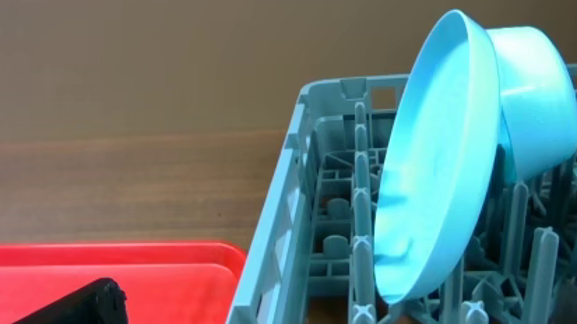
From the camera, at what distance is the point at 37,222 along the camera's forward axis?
51.7 centimetres

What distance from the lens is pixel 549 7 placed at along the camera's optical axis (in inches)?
20.26

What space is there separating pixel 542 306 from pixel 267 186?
314 mm

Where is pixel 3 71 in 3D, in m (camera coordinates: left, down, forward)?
(0.401, -0.129, 0.681)

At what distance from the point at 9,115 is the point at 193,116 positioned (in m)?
0.282

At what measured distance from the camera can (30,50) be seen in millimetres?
658

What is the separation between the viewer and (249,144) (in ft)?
2.038

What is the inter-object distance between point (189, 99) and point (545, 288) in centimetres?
51.7

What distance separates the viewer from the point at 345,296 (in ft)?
1.138

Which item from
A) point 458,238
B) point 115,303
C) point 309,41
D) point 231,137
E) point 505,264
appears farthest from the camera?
point 231,137

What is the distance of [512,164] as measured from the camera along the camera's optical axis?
284mm

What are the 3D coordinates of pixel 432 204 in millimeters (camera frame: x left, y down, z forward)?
(-101, 30, 309)

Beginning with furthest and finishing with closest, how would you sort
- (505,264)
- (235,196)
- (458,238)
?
1. (235,196)
2. (505,264)
3. (458,238)

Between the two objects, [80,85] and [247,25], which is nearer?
[247,25]

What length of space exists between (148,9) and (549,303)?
0.558 meters

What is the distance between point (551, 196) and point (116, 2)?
0.558 metres

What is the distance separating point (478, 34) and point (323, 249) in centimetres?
21.1

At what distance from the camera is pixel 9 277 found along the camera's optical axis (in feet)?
1.432

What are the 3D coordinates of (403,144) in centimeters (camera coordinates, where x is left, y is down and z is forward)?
(-9.5, -1.5, 36.7)

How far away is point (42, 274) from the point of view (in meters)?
0.433

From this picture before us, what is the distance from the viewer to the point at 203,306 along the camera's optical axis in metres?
0.366

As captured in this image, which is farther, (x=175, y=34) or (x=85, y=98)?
(x=85, y=98)

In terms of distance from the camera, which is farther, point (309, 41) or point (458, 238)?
point (309, 41)
